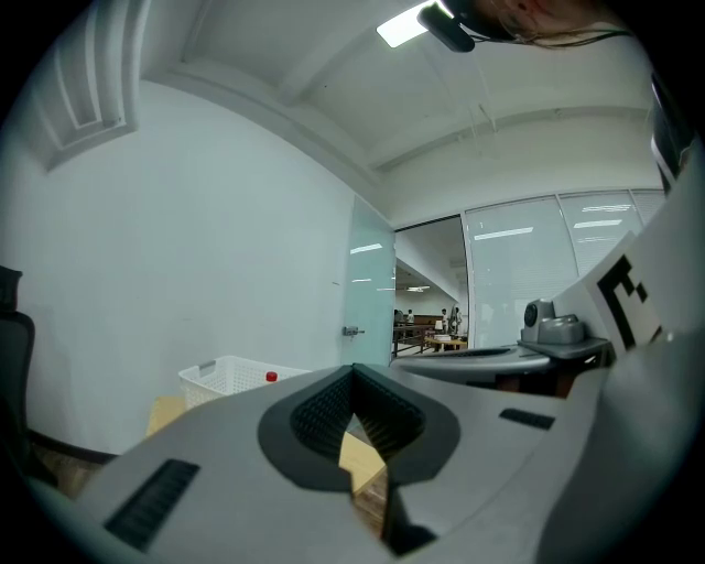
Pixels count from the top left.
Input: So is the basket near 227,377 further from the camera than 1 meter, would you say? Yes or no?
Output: No
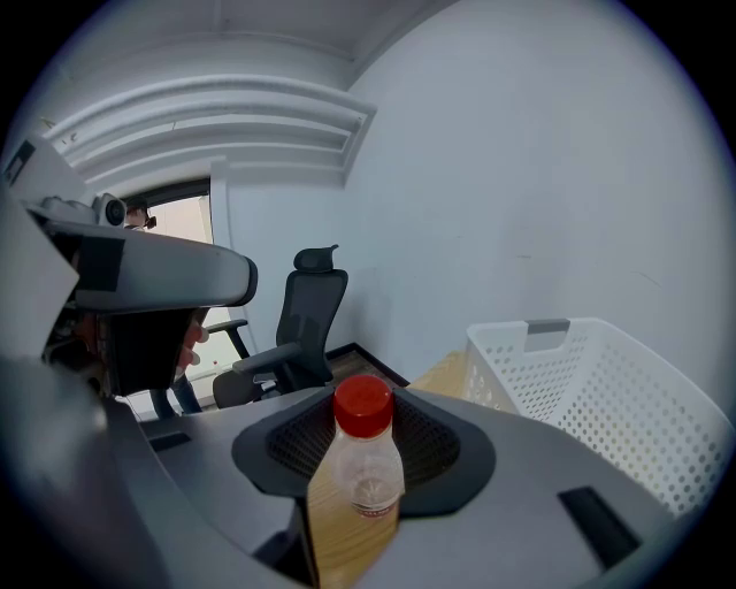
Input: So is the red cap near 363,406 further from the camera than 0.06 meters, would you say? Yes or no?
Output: Yes
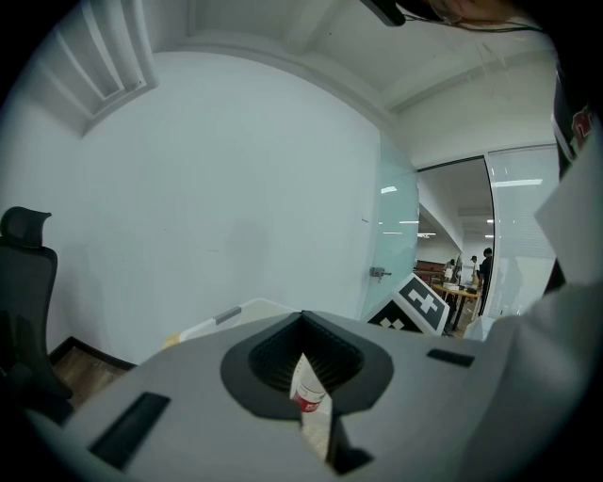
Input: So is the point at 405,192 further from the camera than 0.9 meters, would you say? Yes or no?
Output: Yes
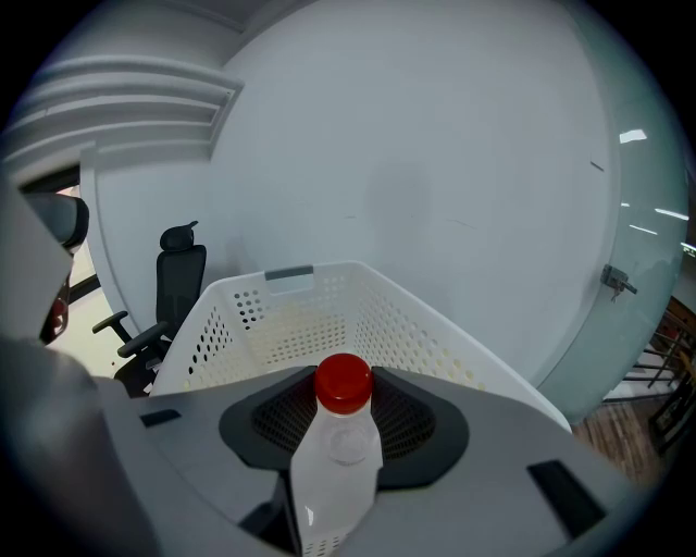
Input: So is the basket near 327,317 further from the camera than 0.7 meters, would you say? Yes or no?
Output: No
